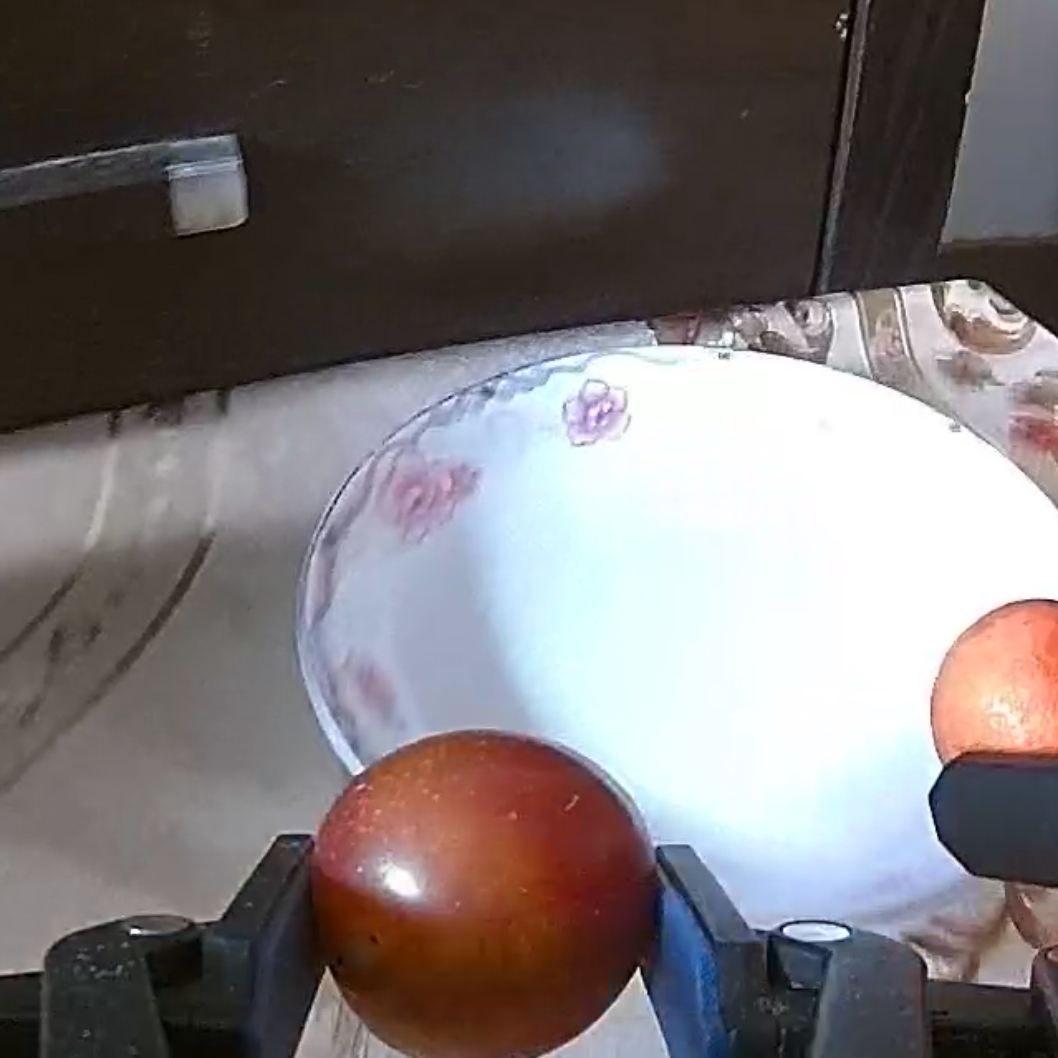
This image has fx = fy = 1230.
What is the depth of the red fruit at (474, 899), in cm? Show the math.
True span ≈ 3.8 cm
Opposite edges: (332, 970), (637, 818)
Apparent span = √((637 - 332)² + (970 - 818)²) = 341 px
Depth = focal length × true span / apparent span = 1230 × 3.8 / 341 = 13.7 cm
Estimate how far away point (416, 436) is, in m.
0.309
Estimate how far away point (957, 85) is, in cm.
34.9
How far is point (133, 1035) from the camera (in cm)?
8.3
